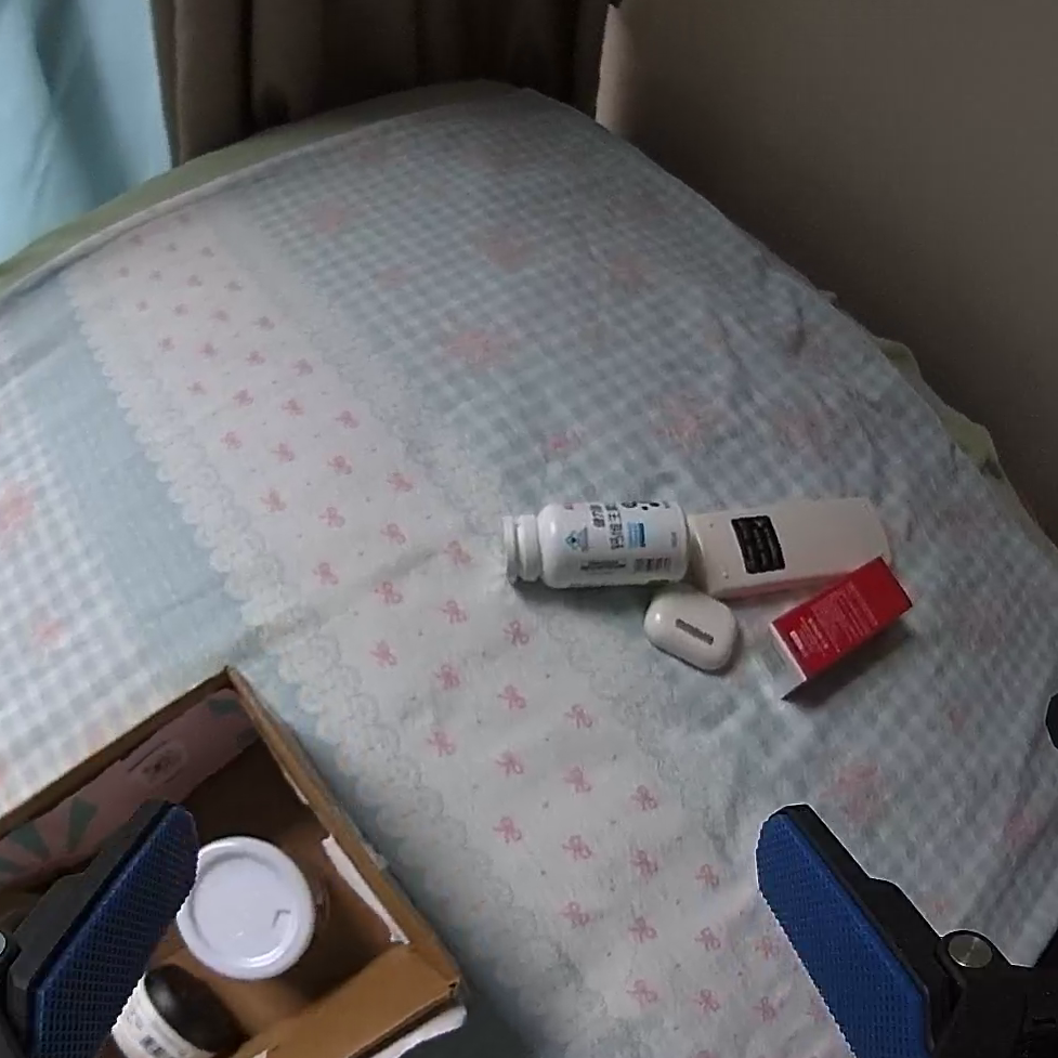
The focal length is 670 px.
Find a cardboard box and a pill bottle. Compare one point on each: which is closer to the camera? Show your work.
Cardboard box: pixel (374, 988), depth ~ 26.8 cm
Pill bottle: pixel (573, 543), depth ~ 36.6 cm
Comparison: 26.8 < 36.6
Closer to the camera: cardboard box
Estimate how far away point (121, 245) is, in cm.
47.8
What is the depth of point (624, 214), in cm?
52.5
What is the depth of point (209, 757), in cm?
31.8
